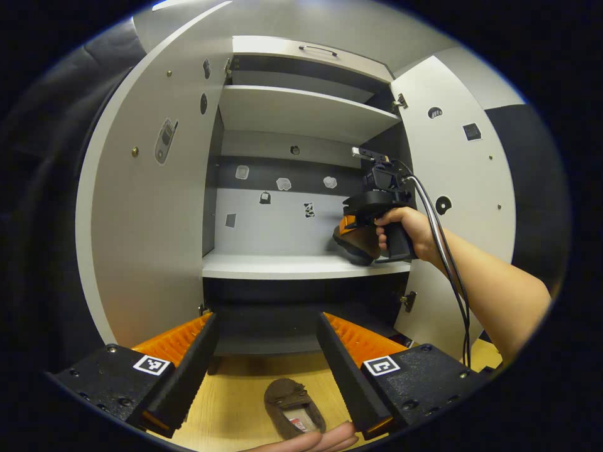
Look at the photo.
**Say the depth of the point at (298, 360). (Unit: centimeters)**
41.9 cm

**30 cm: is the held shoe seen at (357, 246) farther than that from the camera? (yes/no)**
Yes

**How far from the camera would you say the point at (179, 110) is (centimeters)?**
14.3 cm

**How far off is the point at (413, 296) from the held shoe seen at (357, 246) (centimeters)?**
19.1 cm

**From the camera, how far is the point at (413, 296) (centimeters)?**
37.3 cm

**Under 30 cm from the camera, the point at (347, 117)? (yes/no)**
No

